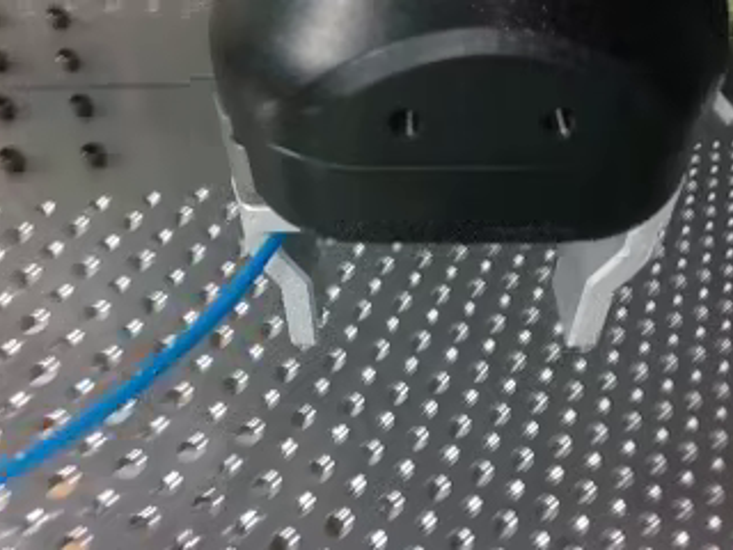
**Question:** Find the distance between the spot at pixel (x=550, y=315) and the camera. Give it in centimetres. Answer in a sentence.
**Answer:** I'd estimate 32.3 centimetres.

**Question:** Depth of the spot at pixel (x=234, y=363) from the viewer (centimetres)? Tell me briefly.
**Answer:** 26.2 centimetres or so.

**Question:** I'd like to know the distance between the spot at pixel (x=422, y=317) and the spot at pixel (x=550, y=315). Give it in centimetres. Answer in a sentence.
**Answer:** It's about 6.6 centimetres.

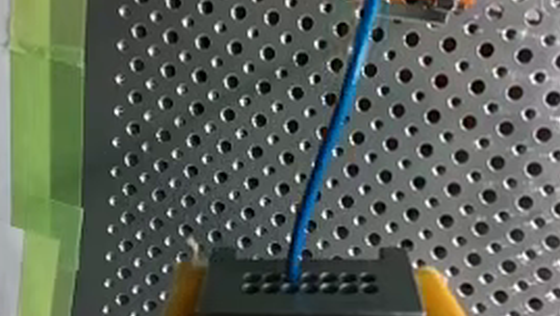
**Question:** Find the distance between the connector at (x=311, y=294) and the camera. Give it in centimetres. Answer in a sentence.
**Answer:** I'd estimate 11.4 centimetres.

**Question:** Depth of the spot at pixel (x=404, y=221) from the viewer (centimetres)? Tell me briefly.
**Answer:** 37.2 centimetres or so.

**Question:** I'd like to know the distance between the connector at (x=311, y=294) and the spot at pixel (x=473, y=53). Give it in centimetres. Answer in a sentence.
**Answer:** It's about 26.4 centimetres.

